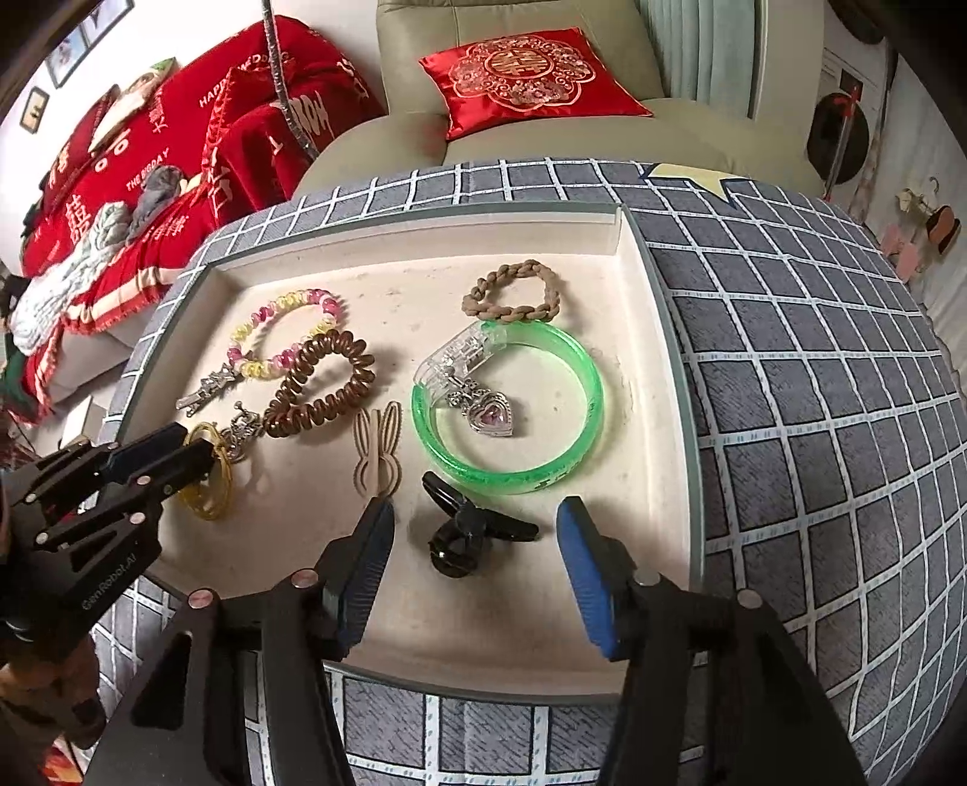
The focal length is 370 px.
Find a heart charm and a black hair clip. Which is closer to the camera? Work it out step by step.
Heart charm: pixel (491, 416), depth ≈ 14.5 cm
Black hair clip: pixel (458, 542), depth ≈ 11.9 cm
Depths: 11.9 < 14.5
Closer to the camera: black hair clip
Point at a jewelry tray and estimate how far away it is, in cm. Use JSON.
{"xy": [505, 629], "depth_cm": 11.3}
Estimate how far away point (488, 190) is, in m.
0.25
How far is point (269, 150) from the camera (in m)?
0.53
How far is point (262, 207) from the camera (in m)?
0.61
